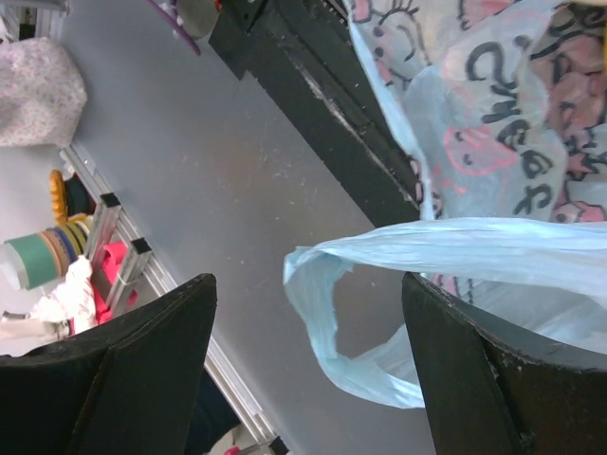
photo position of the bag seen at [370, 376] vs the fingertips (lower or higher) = Lower.
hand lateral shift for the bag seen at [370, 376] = 3.1 centimeters right.
